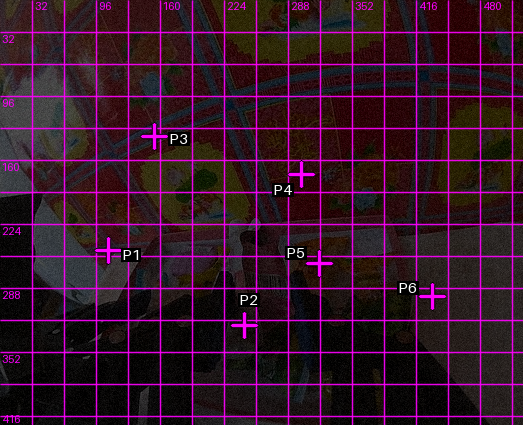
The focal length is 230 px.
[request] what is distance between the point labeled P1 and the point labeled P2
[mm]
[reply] 377
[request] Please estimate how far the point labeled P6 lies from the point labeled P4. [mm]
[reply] 159
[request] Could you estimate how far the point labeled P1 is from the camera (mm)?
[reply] 353
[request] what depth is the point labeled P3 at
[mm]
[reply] 187
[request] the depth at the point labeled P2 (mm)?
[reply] 99
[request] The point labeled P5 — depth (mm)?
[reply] 186
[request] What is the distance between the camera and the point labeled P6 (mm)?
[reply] 145
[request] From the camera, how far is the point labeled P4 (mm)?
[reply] 191
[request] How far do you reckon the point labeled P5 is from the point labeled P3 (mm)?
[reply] 186
